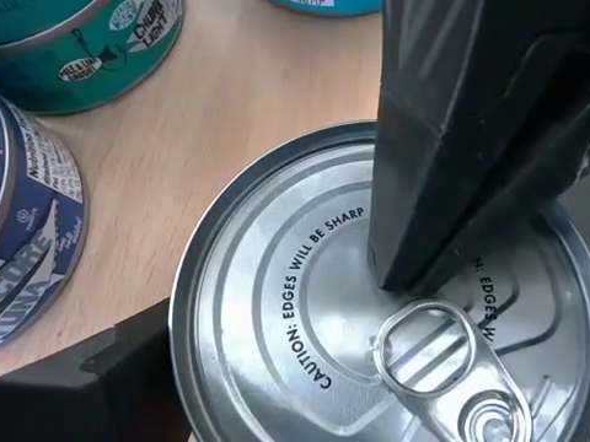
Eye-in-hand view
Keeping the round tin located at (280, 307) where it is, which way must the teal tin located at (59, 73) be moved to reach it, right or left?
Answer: right
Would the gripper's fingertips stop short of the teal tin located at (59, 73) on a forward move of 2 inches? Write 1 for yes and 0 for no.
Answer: 0
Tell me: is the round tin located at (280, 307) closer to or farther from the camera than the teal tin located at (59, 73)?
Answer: closer
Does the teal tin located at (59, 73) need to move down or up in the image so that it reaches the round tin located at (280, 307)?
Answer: down
